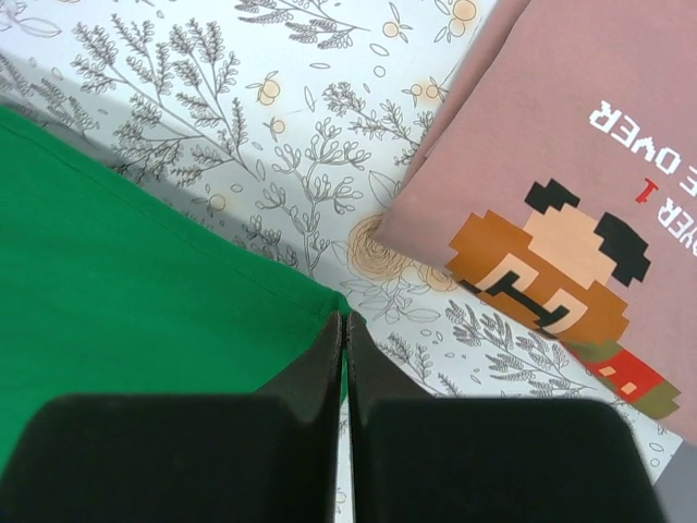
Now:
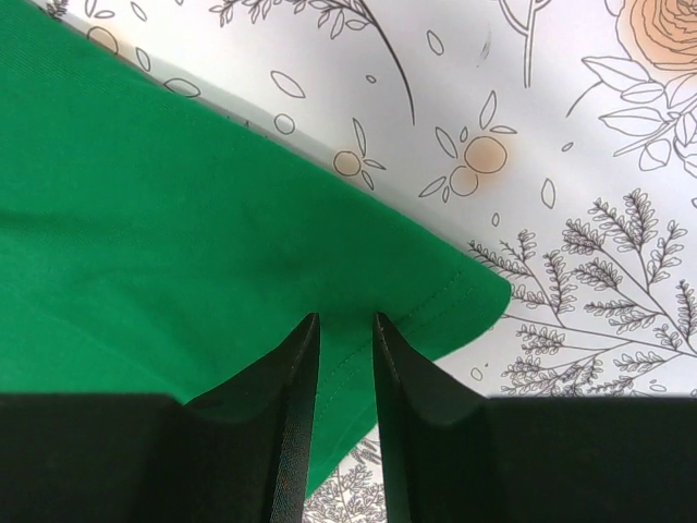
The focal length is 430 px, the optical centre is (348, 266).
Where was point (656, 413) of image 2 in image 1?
on the gripper
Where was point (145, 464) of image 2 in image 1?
on the gripper
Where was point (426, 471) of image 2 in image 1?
on the gripper
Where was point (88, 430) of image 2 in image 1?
on the gripper
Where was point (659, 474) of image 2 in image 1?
on the gripper
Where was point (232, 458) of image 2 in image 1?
on the gripper
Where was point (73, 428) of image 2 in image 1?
on the gripper
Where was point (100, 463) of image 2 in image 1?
on the gripper
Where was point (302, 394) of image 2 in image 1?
on the gripper
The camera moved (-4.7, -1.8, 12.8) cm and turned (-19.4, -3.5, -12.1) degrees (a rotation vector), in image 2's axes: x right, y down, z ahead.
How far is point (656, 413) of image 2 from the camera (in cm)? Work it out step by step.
In image 1: it moves with the camera, so can't triangulate
Estimated depth ≈ 3.3 cm
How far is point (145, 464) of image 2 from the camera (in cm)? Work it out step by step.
In image 1: it moves with the camera, so can't triangulate
Estimated depth ≈ 3.3 cm
